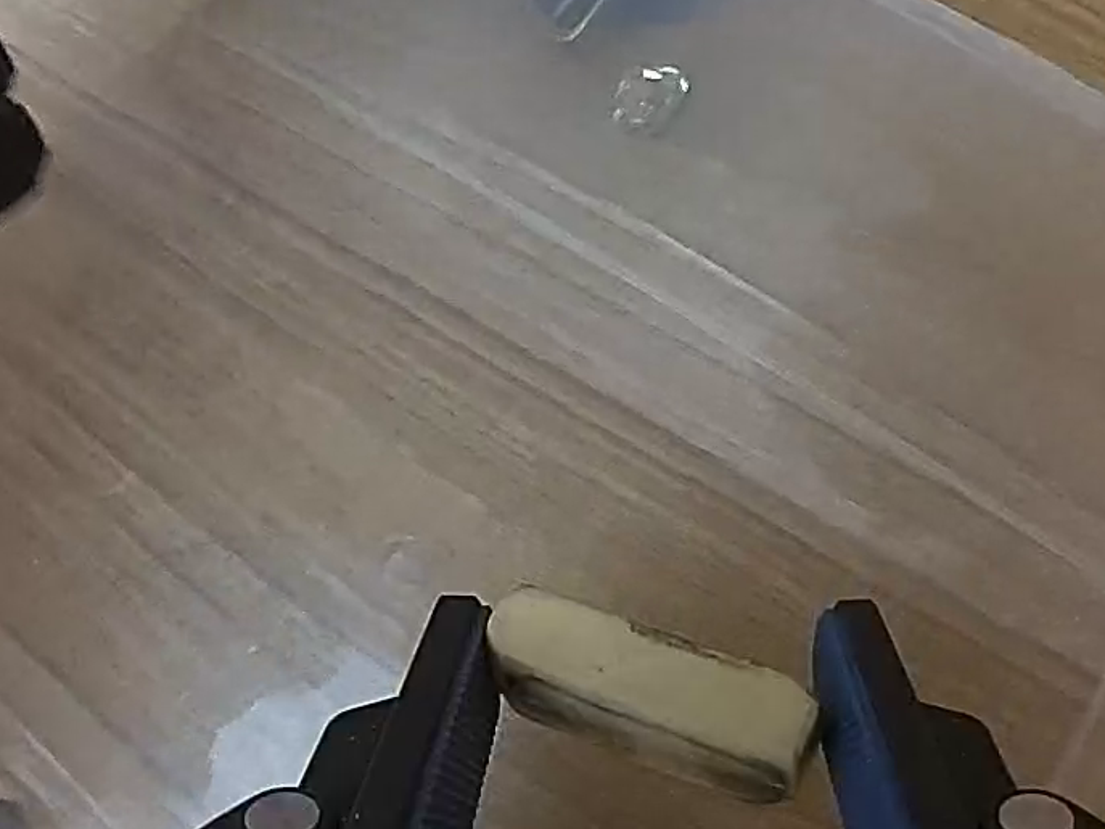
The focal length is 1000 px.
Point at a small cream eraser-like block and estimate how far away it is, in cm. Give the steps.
Position in the image: (703, 713)
Edge pixels: (488, 638), (808, 752)
Apparent size = √((808 − 488)² + (752 − 638)²) = 340 px
True size ≈ 3.8 cm
Depth = focal length × true size ÷ apparent size = 1000 × 3.8 ÷ 340 = 11.2 cm
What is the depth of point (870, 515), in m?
0.16
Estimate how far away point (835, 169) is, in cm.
14.2
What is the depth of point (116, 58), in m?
0.20
